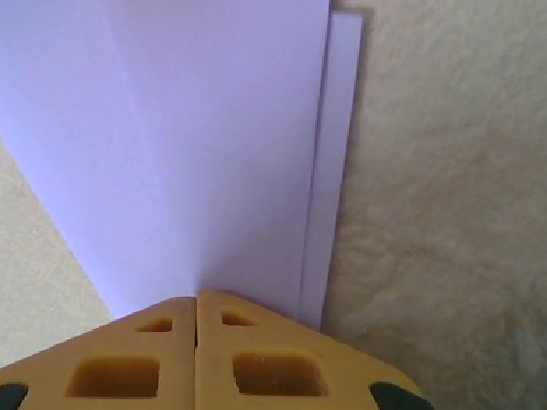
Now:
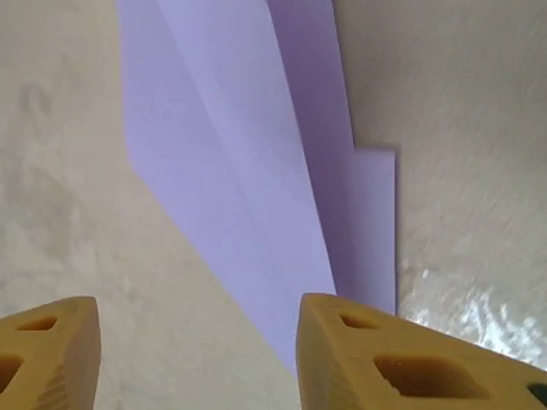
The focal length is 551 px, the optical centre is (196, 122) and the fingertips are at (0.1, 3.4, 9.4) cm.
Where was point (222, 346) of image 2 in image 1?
[68, 317]
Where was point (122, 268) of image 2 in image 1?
out of view
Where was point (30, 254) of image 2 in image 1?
out of view
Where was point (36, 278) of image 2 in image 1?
out of view
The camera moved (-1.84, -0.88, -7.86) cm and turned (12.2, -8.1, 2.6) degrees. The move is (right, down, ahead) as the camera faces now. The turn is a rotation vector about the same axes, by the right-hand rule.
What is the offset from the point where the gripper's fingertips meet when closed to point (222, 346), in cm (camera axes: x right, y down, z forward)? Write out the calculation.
Match in image 1: (68, 317)
Lens distortion: small
With the camera's turn undone = (68, 317) rotated by (-12.2, 8.1, -2.6) degrees = (151, 460)
Shift in y = 460 - 346 = 114 px
Pixels from centre = 460 - 122 = 338 px
Depth = (focal length · move down - pixels from centre · move ahead) / shift = (551 · (-0.88) - 338 · (-7.86)) / 114 = (-484.88 - (-2656.68)) / 114 = 2171.8 / 114 = 19.1 cm
Right of the camera = (x - centre x) · depth / focal length = (222 - 196) · 19.1 / 551 = 0.9 cm
Down from the camera = (y - centre y) · depth / focal length = (346 - 122) · 19.1 / 551 = 7.8 cm
Offset = (right, down, depth) - fingertips = (0.9, 7.8, 19.1) - (0.1, 3.4, 9.4) = (0.8, 4.4, 9.7) cm
Is that point where the fingertips would close? no
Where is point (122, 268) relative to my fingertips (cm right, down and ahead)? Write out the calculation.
Match in image 1: out of view, so can't triangulate
Depth by eye ≈ 22.8 cm
Right of the camera = (x - centre x) · depth / focal length = (122 - 196) · 22.8 / 551 = -3.1 cm
Down from the camera = (y - centre y) · depth / focal length = (268 - 122) · 22.8 / 551 = 6.0 cm
Offset = (right, down, depth) - fingertips = (-3.1, 6.0, 22.8) - (0.1, 3.4, 9.4) = (-3.2, 2.6, 13.4) cm
Is that point where the fingertips would close? no
